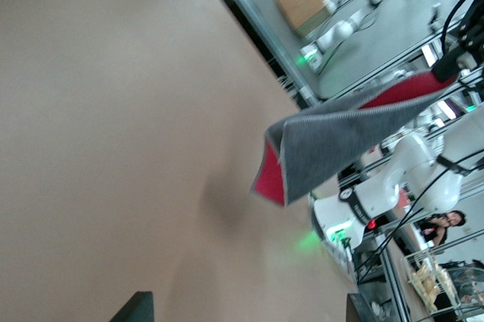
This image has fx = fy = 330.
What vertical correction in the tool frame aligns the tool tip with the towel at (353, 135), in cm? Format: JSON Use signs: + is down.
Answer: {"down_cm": -9.4}
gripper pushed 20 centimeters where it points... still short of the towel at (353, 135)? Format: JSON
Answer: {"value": true}
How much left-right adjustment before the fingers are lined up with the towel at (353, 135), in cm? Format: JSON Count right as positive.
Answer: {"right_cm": 12.5}
